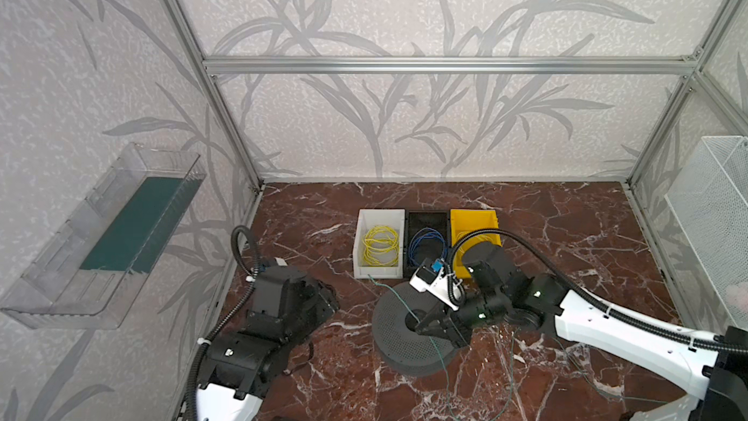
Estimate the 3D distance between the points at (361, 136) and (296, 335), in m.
0.710
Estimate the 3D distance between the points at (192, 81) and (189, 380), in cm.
77.0
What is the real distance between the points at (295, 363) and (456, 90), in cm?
77.2
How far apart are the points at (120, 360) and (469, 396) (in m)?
0.679
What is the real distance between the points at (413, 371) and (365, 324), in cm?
16.0
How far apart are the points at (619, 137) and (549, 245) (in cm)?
39.2
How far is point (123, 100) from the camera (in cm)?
74.9
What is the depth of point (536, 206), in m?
1.181
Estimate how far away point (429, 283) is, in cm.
66.0
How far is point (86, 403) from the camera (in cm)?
66.8
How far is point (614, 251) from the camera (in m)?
1.079
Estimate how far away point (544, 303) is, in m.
0.554
